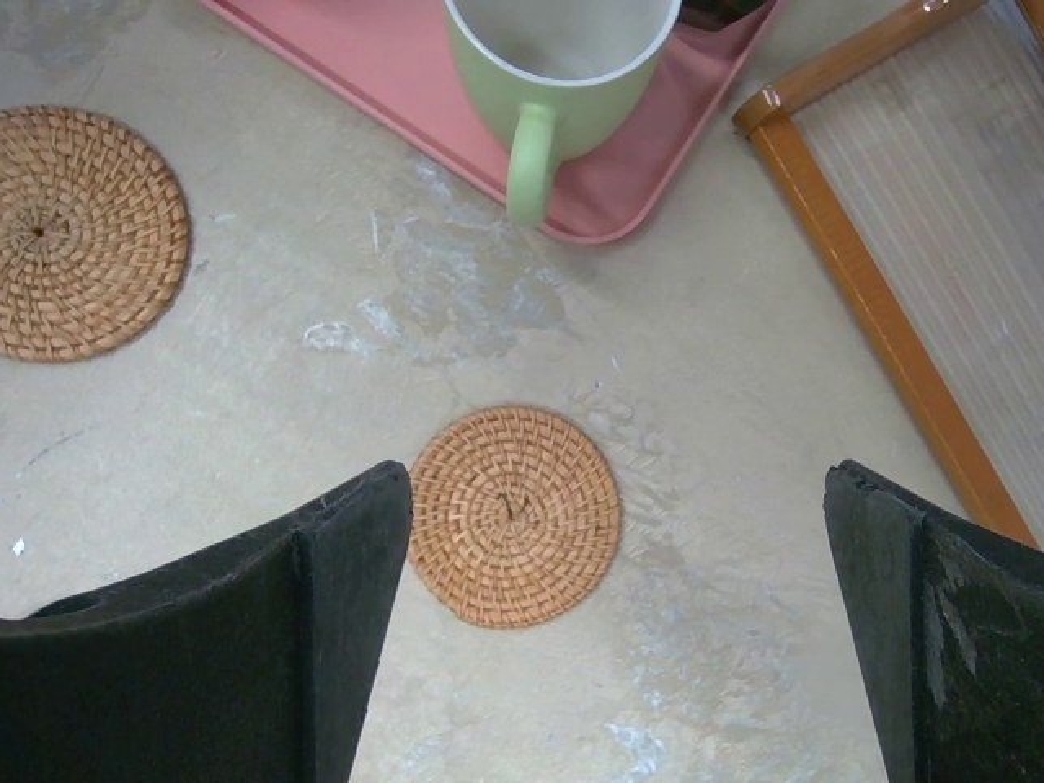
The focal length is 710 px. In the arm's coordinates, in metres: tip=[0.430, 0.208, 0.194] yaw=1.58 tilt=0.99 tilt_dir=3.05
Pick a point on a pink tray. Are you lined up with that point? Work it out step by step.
Pink tray: pixel (369, 44)
Going straight down, the gripper lands at: (562, 468)
Error right in the image ≈ -0.090 m
Error up in the image ≈ 0.191 m
Image right, in the arm's axes = (cos(yaw), sin(yaw)) = (cos(1.58), sin(1.58)) = (-0.009, 1.000)
Image up, in the arm's axes = (-sin(yaw), cos(yaw)) = (-1.000, -0.009)
Move = error right × image right + error up × image up = -0.090 × (-0.009, 1.000) + 0.191 × (-1.000, -0.009) = (-0.190, -0.092) m
Target = tip + move = (0.430, 0.208) + (-0.190, -0.092) = (0.240, 0.116) m
Length of the move = √((-0.190)² + (-0.092)²) = 0.211 m
Lined up (within 0.02 m)? 0.211 ≥ 0.02, so no
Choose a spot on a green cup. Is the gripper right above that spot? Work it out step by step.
Green cup: pixel (557, 57)
Going straight down, the gripper lands at: (562, 468)
Error right in the image ≈ -0.005 m
Error up in the image ≈ 0.191 m
Image right, in the arm's axes = (cos(yaw), sin(yaw)) = (cos(1.58), sin(1.58)) = (-0.009, 1.000)
Image up, in the arm's axes = (-sin(yaw), cos(yaw)) = (-1.000, -0.009)
Move = error right × image right + error up × image up = -0.005 × (-0.009, 1.000) + 0.191 × (-1.000, -0.009) = (-0.191, -0.007) m
Target = tip + move = (0.430, 0.208) + (-0.191, -0.007) = (0.239, 0.201) m
Length of the move = √((-0.191)² + (-0.007)²) = 0.191 m
Lined up (within 0.02 m)? 0.191 ≥ 0.02, so no
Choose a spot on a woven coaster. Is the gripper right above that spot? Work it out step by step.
Woven coaster: pixel (51, 199)
Going straight down, the gripper lands at: (562, 468)
Error right in the image ≈ -0.215 m
Error up in the image ≈ 0.111 m
Image right, in the arm's axes = (cos(yaw), sin(yaw)) = (cos(1.58), sin(1.58)) = (-0.009, 1.000)
Image up, in the arm's axes = (-sin(yaw), cos(yaw)) = (-1.000, -0.009)
Move = error right × image right + error up × image up = -0.215 × (-0.009, 1.000) + 0.111 × (-1.000, -0.009) = (-0.109, -0.216) m
Target = tip + move = (0.430, 0.208) + (-0.109, -0.216) = (0.321, -0.008) m
Length of the move = √((-0.109)² + (-0.216)²) = 0.242 m
Lined up (within 0.02 m)? 0.242 ≥ 0.02, so no
